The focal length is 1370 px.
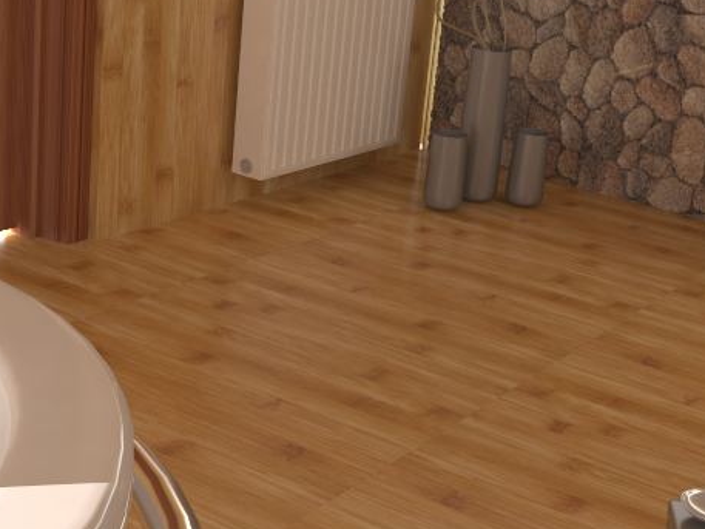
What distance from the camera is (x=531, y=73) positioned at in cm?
423

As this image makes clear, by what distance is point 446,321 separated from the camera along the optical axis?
3.08m

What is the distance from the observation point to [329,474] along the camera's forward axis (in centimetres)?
235

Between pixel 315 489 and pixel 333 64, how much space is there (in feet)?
5.72

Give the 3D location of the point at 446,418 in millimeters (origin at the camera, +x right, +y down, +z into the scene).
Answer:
(179, 292, 2601)

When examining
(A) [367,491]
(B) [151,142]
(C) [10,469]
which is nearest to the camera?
(C) [10,469]

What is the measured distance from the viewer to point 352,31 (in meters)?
3.81

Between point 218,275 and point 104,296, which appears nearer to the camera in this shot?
point 104,296

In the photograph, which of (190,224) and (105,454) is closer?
(105,454)

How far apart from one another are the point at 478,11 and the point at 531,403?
192 cm

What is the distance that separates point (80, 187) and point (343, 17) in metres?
0.92

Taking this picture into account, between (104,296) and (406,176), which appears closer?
(104,296)

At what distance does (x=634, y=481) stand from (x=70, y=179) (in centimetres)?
156

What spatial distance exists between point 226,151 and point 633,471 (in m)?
1.63

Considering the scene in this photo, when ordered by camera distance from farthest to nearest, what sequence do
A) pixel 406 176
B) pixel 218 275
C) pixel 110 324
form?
1. pixel 406 176
2. pixel 218 275
3. pixel 110 324

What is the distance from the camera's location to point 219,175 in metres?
3.69

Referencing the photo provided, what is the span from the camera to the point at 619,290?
3384mm

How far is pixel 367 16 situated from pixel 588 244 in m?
0.89

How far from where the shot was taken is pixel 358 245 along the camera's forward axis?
3.52 m

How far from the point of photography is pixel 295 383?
2689mm

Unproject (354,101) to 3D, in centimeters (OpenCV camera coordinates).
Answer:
(0, -47, 391)

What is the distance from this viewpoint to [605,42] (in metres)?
4.07

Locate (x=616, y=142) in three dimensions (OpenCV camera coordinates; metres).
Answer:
(0.80, -0.37, 4.12)
